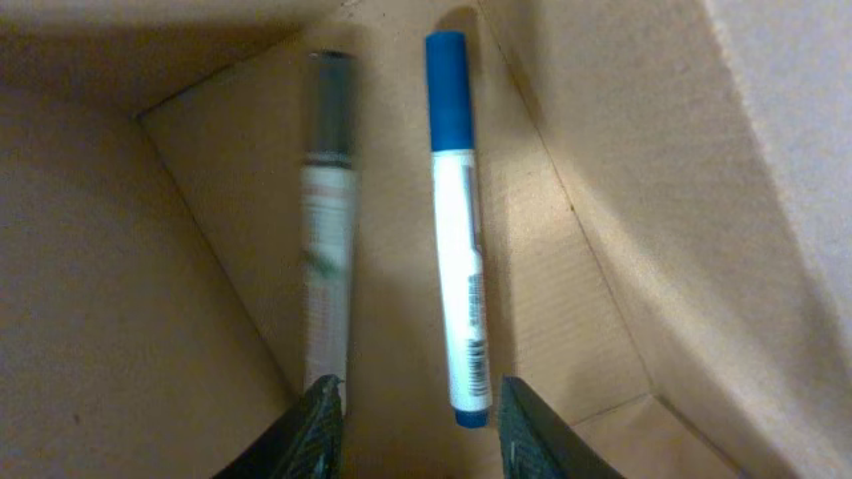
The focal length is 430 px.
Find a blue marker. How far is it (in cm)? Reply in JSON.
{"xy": [450, 117], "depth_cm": 14.3}
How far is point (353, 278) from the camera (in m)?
0.17
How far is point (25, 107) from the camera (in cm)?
11.1
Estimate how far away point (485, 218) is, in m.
0.16
